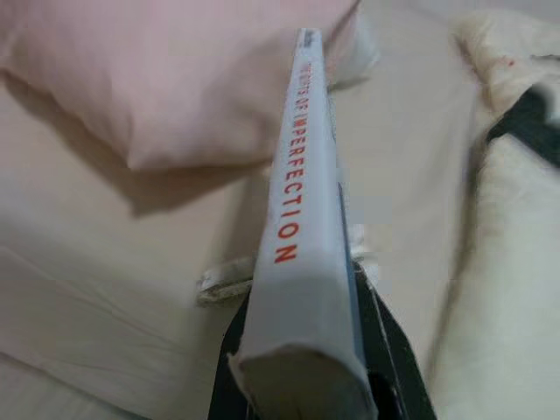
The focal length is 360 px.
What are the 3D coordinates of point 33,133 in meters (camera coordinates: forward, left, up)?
(0.297, 0.209, 0.065)

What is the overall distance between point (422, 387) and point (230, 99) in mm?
225

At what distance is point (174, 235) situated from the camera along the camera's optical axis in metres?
0.28

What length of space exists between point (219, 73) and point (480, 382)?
0.27m

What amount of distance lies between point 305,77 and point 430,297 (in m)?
0.22

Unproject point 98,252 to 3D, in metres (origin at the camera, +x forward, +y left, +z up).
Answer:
(0.282, 0.146, -0.033)

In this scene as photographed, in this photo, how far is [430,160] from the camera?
0.44m

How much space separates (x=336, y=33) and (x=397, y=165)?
16.7 centimetres

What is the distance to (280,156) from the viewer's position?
0.368ft

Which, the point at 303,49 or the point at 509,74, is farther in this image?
the point at 509,74

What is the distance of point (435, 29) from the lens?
85.9 centimetres

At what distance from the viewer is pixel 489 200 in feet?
1.17

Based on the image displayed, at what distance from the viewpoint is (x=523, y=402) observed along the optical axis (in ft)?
0.72

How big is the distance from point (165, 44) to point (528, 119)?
446mm

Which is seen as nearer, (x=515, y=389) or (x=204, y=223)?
(x=515, y=389)

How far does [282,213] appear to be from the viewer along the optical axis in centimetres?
8.5

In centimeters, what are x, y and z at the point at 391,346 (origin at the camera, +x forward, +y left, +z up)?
(7.1, -2.2, -2.7)

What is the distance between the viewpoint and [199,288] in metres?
0.28

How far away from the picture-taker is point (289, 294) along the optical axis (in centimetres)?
6.7

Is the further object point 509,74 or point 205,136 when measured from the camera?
point 509,74

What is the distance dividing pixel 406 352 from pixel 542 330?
0.776 ft

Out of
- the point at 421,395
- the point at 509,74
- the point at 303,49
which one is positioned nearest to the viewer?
the point at 421,395

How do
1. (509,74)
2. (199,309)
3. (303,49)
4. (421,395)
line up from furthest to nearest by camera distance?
(509,74) → (199,309) → (303,49) → (421,395)
